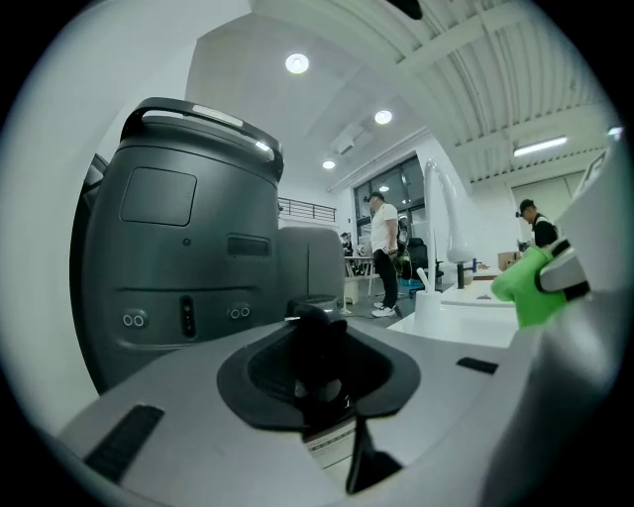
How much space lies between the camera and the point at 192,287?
0.820 feet

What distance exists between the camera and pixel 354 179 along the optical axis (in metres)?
5.940

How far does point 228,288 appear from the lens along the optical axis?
30.4cm

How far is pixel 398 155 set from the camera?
13.914ft

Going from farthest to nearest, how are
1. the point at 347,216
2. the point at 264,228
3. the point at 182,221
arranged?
the point at 347,216 > the point at 264,228 > the point at 182,221

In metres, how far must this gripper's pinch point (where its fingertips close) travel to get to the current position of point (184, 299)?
0.301

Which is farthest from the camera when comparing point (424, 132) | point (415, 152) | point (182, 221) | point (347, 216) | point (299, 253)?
point (347, 216)

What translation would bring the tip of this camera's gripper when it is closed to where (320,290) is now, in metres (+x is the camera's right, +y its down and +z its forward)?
(0.021, 0.143, 0.573)

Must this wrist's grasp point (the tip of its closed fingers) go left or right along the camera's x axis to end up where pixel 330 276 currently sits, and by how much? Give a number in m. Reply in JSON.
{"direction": "right", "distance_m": 0.068}

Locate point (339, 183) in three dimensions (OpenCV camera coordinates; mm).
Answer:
(1107, -2906, 6242)

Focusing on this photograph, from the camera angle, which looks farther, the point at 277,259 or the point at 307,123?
the point at 307,123

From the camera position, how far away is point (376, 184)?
5.493 meters

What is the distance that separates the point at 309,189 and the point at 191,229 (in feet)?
21.751

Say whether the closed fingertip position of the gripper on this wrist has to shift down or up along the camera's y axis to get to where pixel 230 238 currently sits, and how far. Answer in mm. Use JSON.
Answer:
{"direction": "up", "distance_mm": 79}

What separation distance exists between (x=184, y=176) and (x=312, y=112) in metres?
4.802

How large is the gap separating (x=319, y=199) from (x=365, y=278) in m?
5.019

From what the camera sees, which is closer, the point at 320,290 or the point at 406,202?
the point at 320,290

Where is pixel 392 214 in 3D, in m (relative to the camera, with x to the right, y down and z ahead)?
(0.999, -0.442, 1.742)

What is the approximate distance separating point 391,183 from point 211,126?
19.906 ft

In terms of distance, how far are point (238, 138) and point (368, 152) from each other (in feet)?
19.492

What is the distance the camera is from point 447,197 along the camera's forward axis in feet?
0.440

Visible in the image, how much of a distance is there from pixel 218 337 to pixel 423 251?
10.767 ft

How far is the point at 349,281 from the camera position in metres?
2.336

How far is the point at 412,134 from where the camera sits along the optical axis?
3.536 meters

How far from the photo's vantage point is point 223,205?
1.018 ft

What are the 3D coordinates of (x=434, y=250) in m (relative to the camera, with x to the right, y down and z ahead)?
(0.271, 0.002, 0.283)

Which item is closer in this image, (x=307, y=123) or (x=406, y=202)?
(x=307, y=123)
